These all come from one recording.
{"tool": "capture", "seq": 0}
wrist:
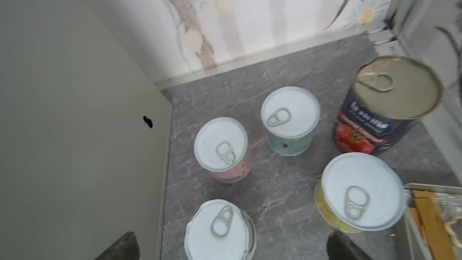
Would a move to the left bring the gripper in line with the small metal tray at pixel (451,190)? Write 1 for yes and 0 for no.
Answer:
0
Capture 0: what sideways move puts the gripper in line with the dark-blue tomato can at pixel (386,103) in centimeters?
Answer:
Right by 15.2 cm.
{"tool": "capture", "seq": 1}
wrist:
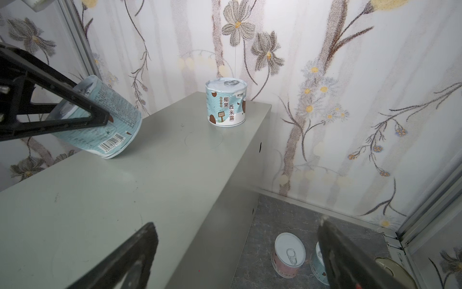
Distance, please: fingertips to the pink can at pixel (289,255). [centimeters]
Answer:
Around 39.3 cm.
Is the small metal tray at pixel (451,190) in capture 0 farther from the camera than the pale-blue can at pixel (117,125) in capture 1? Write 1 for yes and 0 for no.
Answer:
1
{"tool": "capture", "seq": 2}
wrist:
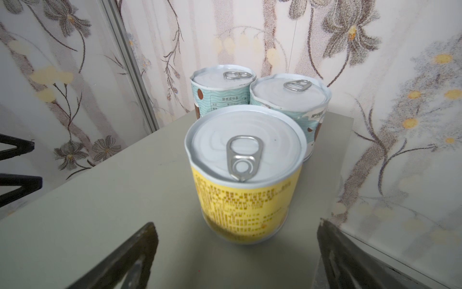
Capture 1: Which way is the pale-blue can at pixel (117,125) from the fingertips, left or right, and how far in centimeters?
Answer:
Left by 13.8 cm.
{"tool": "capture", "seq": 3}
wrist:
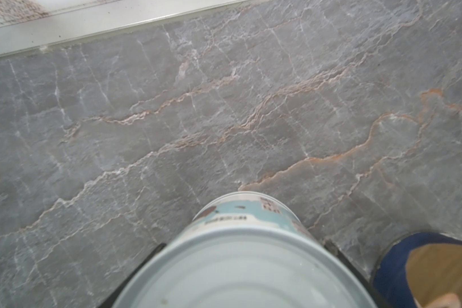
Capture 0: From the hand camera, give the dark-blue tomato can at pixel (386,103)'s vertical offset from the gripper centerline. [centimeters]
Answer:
Up by 2.8 cm.
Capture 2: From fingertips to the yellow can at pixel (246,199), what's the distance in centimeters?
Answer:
Around 2.5 cm.
